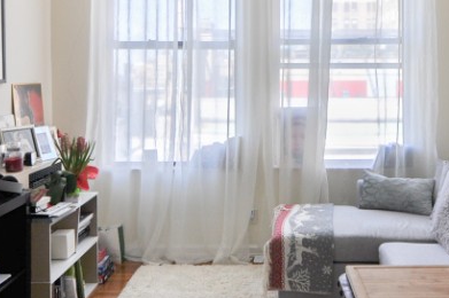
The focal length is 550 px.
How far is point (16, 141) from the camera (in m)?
3.521
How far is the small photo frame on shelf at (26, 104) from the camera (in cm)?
385.6
